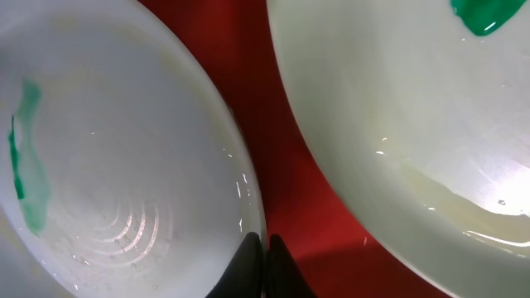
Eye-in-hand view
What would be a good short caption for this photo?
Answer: Gripper beside two white dishes on red
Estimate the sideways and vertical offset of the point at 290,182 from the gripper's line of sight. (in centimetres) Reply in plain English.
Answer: Along its own axes, the gripper should go toward the point at 290,182 by 1.1 centimetres right and 1.7 centimetres up.
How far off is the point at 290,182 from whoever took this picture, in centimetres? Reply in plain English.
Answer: The point at 290,182 sits 10.3 centimetres from the camera.
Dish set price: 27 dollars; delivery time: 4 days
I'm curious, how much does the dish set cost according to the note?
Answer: The dish set costs 27 dollars.
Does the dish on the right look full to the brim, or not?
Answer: No, the part of it in view looks mostly empty.
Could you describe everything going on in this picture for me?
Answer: Two shiny, pale dishes sit side by side on a red surface, each with a patch of green showing. The dark tips of a gripper poke in at the bottom edge, close to the dish on the left. Light glints off the glossy surfaces.
